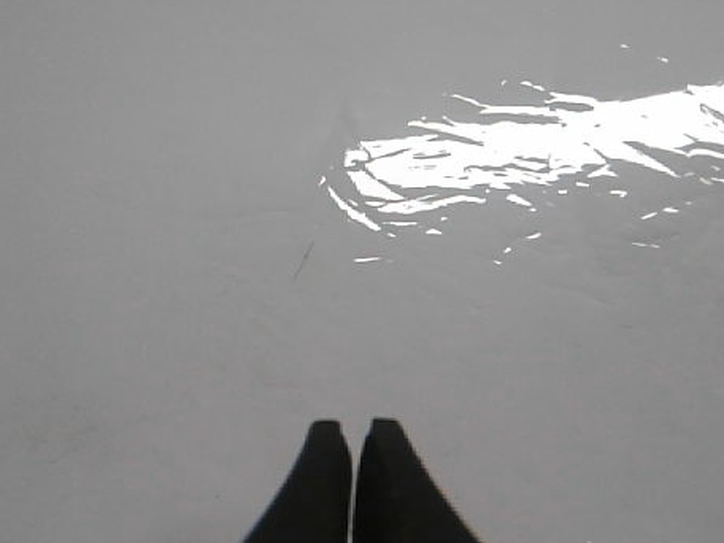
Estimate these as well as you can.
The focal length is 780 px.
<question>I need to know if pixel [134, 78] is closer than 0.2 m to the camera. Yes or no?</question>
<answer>no</answer>
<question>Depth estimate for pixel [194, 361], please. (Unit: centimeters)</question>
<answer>roughly 27.6 cm</answer>
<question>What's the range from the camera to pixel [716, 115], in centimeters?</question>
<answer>roughly 31.1 cm</answer>
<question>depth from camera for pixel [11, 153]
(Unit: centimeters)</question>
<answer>roughly 30.9 cm</answer>
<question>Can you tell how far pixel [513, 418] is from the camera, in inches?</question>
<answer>roughly 10.5 in</answer>
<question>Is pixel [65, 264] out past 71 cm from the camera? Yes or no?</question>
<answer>no</answer>
